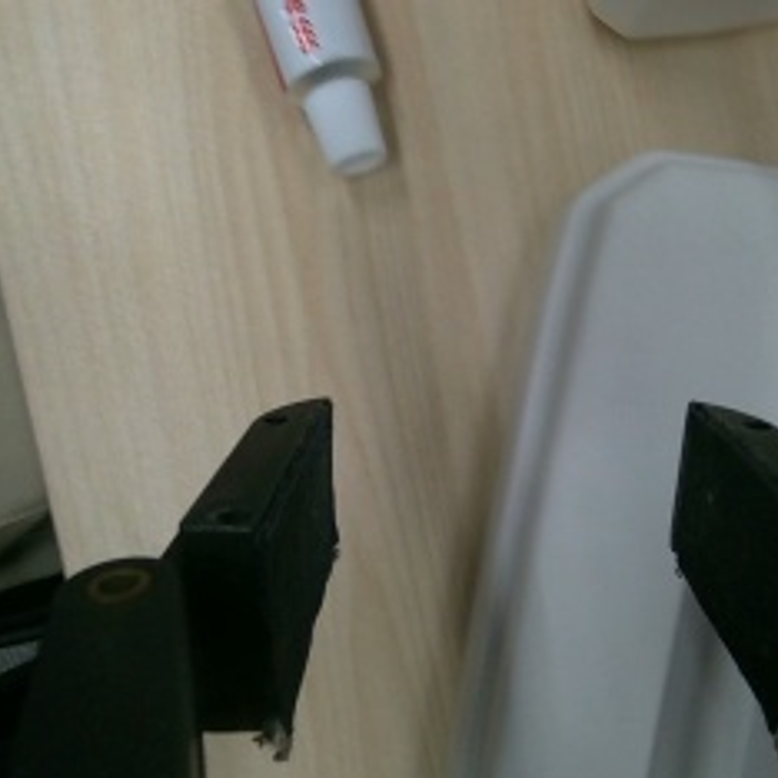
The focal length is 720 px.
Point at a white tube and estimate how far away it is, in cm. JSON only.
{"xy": [330, 44], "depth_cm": 14.8}
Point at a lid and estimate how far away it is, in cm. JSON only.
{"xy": [340, 108], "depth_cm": 15.2}
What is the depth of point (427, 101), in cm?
17.1
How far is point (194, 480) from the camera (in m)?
0.170
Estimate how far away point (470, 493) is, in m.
0.176
